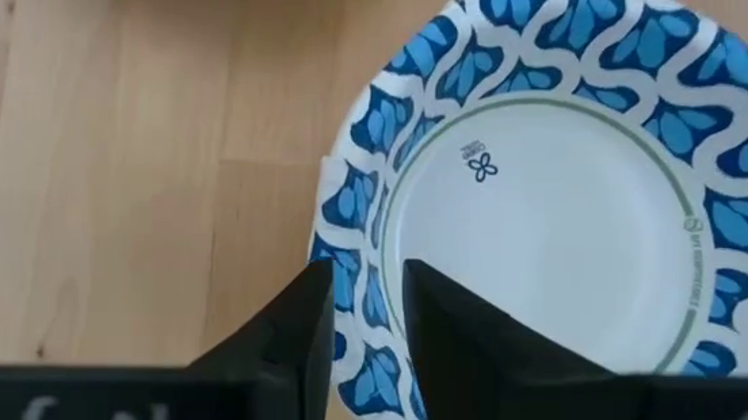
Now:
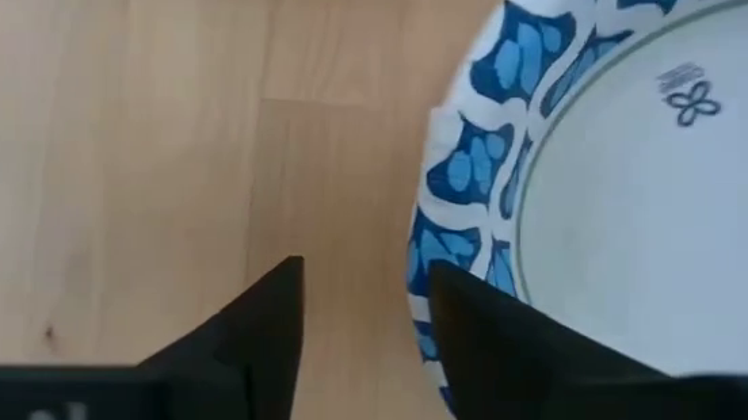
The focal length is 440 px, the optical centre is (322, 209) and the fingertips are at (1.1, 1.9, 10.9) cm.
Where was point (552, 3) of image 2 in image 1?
[400, 89]
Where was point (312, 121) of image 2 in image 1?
[259, 176]
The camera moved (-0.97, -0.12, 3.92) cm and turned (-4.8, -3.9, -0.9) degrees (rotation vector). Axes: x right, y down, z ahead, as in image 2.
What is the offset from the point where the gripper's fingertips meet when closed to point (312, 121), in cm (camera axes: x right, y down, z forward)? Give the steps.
In image 1: (259, 176)
Lens distortion: small
Without the rotation = (259, 176) rotated by (4.8, 3.9, 0.9) degrees = (290, 138)
Shift in x = 290 - 312 = -22 px
Pixels from centre = 290 - 322 = -32 px
Depth = (focal length · move right - pixels from centre · move ahead) / shift = (440 · (-0.97) - (-32) · 3.92) / (-22) = (-426.8 - (-125.44)) / (-22) = -301.36 / (-22) = 13.7 cm
Right of the camera = (x - centre x) · depth / focal length = (312 - 322) · 13.7 / 440 = -0.3 cm
Down from the camera = (y - centre y) · depth / focal length = (121 - 209) · 13.7 / 440 = -2.7 cm
From the fingertips = (right, down, depth) - fingertips = (-0.3, -2.7, 13.7) - (1.1, 1.9, 10.9) = (-1.4, -4.6, 2.8) cm
Between the fingers? no
